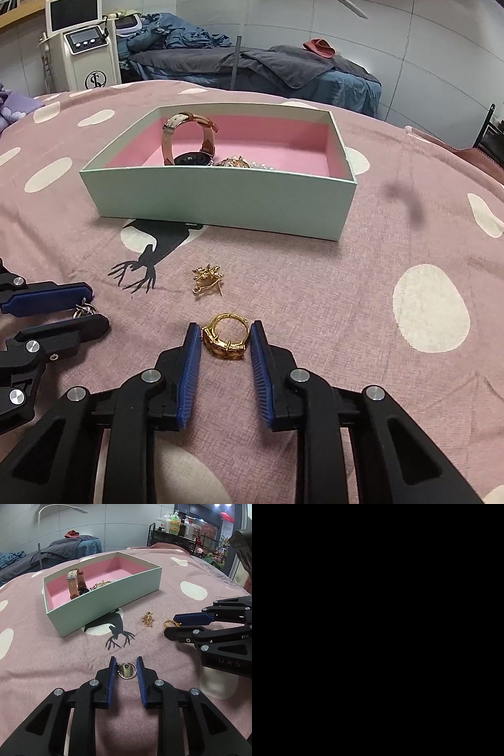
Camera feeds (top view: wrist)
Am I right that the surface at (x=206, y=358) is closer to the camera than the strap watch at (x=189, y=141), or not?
yes
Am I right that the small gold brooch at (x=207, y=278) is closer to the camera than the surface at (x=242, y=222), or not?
yes
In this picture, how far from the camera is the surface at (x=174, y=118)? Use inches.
Estimated at 7.5 in.
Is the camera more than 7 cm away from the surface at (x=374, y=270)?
yes
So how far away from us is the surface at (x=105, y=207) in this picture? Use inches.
About 7.1 in.
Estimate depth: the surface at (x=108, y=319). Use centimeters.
Depth: 12.4 cm.
